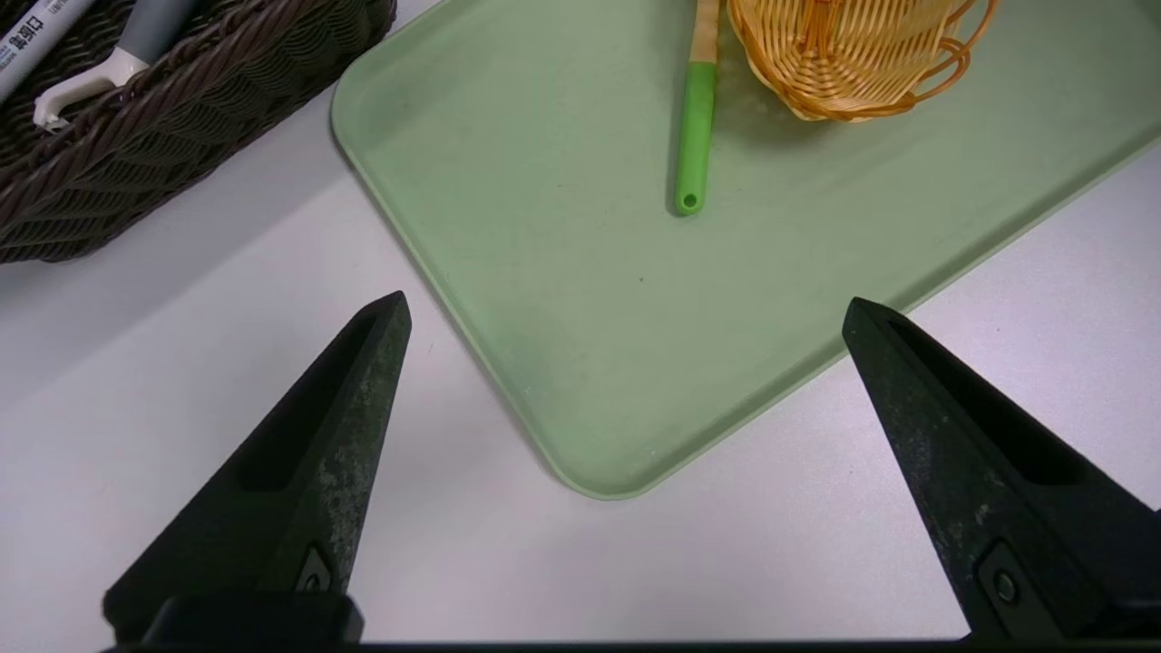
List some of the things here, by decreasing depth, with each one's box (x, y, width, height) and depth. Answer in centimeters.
1. green tray: [333, 0, 828, 499], 30.9 cm
2. green handled spatula: [675, 0, 46, 215], 29.2 cm
3. small wicker basket: [728, 0, 270, 122], 28.3 cm
4. dark brown woven basket: [0, 0, 395, 263], 23.3 cm

